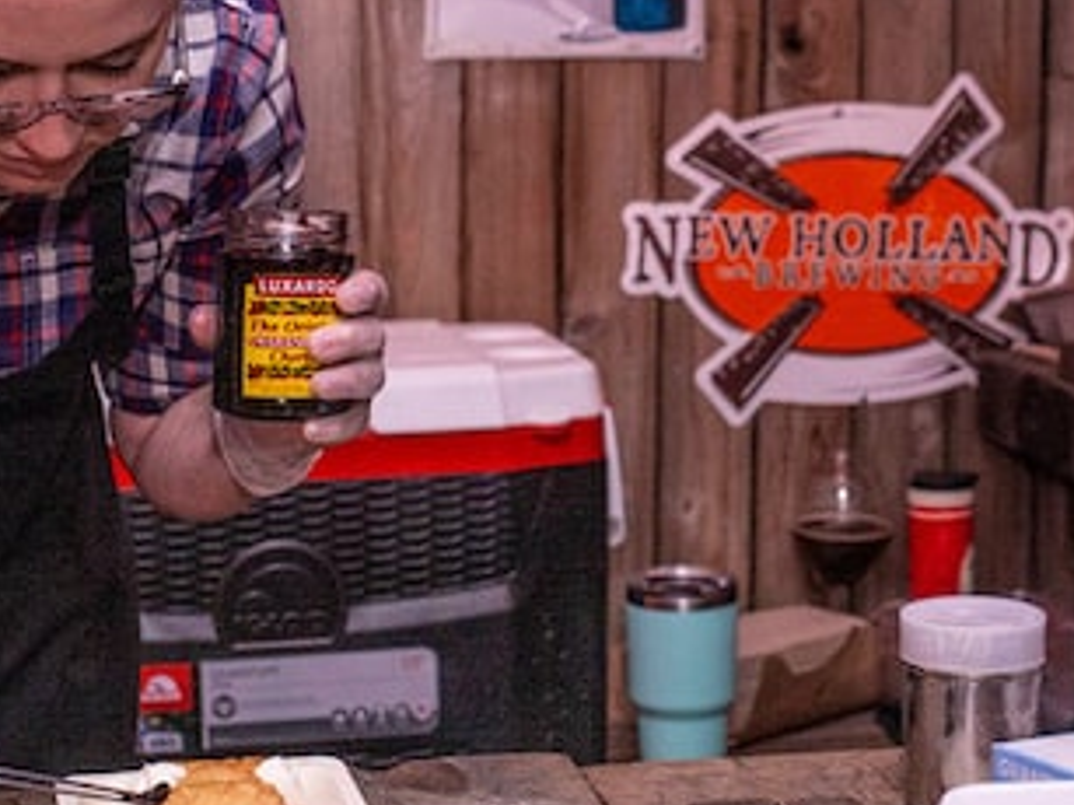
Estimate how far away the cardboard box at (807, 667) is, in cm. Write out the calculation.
Edges: (736, 680), (886, 680)
True span ≈ 21.1 cm
Span in pixels = 886 - 736 = 150 px
Focal length ≈ 2530 px
Depth = focal length * true span / span in pixels = 2530 * 21.1 / 150 = 355.9 cm
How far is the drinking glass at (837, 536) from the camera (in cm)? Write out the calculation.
Edges: (838, 443), (851, 610)
True span ≈ 24.9 cm
Span in pixels = sqrt((851 - 838)^2 + (610 - 443)^2) = 168 px
Depth = focal length * true span / span in pixels = 2530 * 24.9 / 168 = 375.0 cm
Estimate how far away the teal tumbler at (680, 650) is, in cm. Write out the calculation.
Edges: (680, 564), (680, 761)
True span ≈ 26.9 cm
Span in pixels = 761 - 564 = 197 px
Depth = focal length * true span / span in pixels = 2530 * 26.9 / 197 = 345.5 cm
